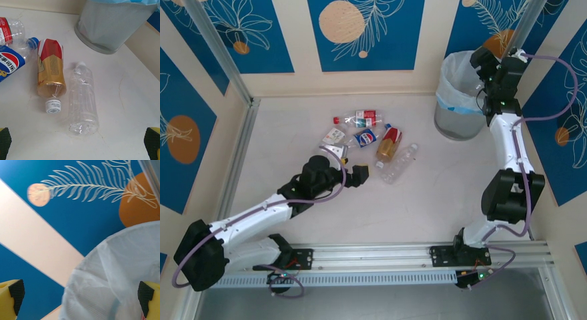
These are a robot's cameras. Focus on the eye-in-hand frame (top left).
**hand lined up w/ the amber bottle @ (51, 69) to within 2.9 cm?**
No.

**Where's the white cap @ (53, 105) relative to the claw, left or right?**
Going by the photo, left.

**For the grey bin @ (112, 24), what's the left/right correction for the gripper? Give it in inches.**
Approximately 4.7 in right.

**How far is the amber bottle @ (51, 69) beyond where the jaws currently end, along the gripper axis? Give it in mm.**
I'd say 202 mm.

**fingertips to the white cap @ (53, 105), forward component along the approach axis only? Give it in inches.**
5.9 in or so.

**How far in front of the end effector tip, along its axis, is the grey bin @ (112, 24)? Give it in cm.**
Looks like 41.1 cm.

